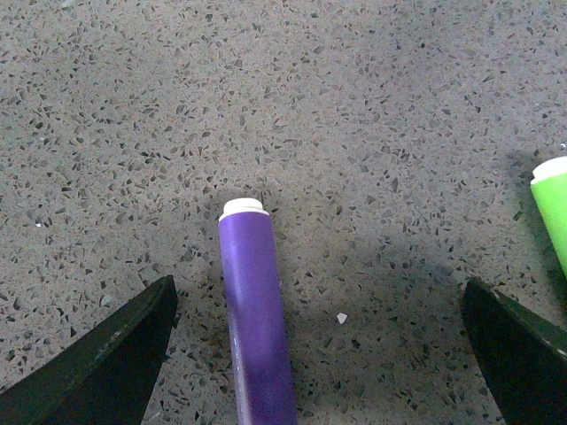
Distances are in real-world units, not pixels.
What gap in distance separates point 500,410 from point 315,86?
0.374 ft

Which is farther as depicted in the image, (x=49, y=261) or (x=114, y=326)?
(x=49, y=261)

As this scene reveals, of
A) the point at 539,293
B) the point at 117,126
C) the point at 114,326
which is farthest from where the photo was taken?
the point at 117,126

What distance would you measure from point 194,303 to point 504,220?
98mm

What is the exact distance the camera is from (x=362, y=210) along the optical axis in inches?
4.38

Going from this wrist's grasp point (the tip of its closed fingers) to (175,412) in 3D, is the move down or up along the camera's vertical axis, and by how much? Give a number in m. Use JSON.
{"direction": "down", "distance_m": 0.032}

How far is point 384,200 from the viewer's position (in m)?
0.112

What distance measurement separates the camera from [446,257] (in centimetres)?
10.6

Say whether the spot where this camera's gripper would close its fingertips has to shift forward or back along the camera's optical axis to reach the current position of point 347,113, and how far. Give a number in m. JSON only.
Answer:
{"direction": "forward", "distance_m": 0.020}

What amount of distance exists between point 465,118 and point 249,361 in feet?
0.344

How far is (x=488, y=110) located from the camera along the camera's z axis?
121 millimetres

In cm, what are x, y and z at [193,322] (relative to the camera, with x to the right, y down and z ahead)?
(-2.6, 3.1, 10.3)

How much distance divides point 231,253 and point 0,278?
0.074 meters

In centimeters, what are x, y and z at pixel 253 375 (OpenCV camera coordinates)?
(-0.7, 4.0, 8.9)

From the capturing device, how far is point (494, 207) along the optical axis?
11.0cm

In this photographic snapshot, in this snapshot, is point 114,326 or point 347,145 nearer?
point 114,326

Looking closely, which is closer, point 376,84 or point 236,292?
point 236,292

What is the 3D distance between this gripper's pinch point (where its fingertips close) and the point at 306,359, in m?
0.019

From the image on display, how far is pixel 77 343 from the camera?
0.231ft

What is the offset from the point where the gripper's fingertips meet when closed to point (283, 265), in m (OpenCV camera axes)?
(-0.009, -0.007, 0.006)

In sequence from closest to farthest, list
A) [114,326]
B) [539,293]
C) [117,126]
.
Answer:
[114,326] < [539,293] < [117,126]

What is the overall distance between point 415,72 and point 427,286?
7.6 centimetres

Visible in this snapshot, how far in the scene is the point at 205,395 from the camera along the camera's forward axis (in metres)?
0.097

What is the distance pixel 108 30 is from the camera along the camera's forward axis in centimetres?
13.7

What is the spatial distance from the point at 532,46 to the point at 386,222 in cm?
8.9

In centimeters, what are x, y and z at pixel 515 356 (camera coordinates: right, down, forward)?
(5.3, 3.2, 8.1)

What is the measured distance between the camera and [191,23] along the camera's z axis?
136 millimetres
